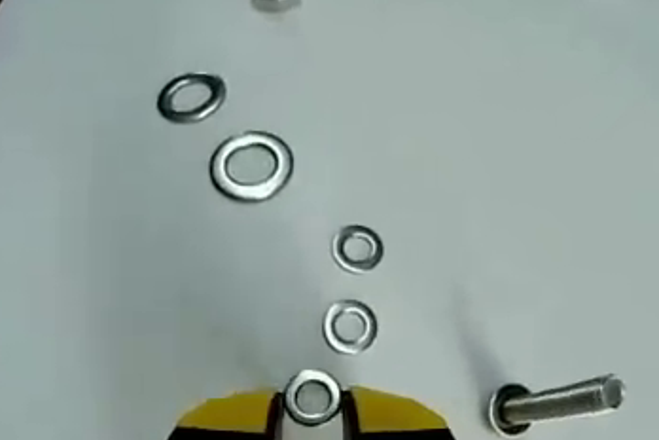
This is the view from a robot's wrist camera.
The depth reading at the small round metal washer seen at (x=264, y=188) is 17 cm.
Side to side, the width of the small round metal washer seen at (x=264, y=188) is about 4 cm.
